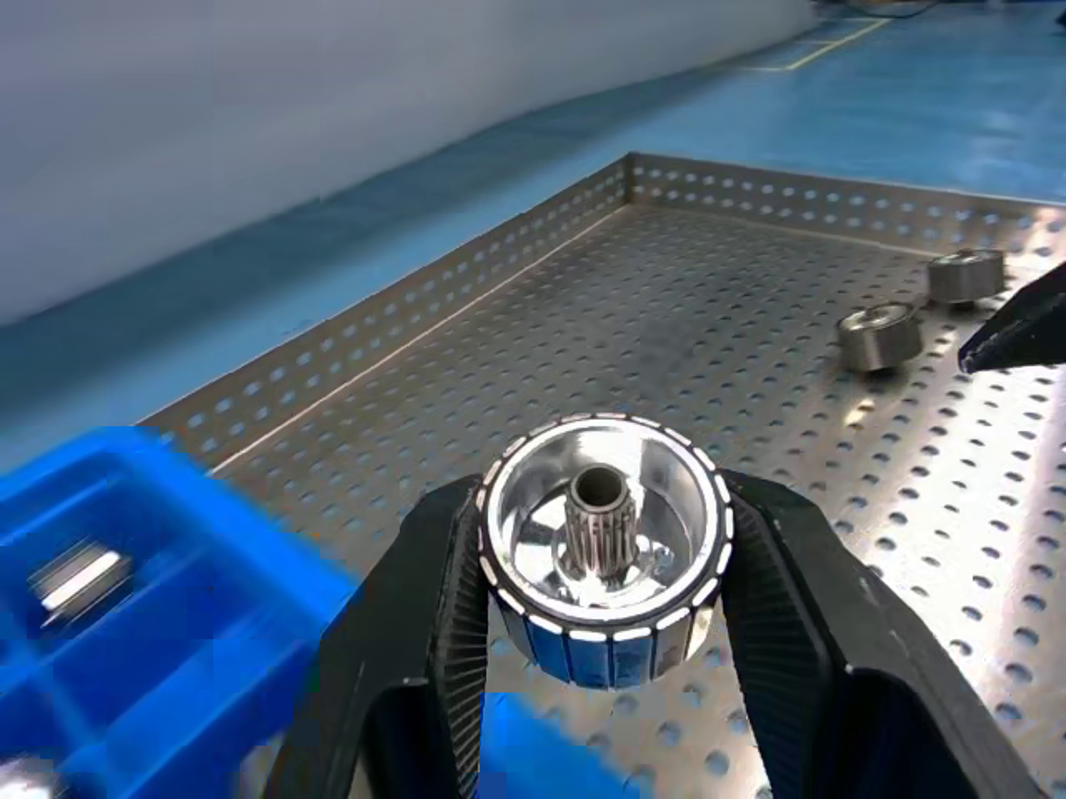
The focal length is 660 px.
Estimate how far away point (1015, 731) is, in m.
0.18
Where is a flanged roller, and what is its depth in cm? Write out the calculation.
Location: (605, 545)
Opposite edges: (599, 413), (614, 687)
Size in pixels = √((614 - 599)² + (687 - 413)²) = 274 px
True size ≈ 3.8 cm
Distance from the camera = focal length × true size / size in pixels = 660 × 3.8 / 274 = 9.2 cm
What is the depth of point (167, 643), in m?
0.21
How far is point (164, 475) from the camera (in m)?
0.23
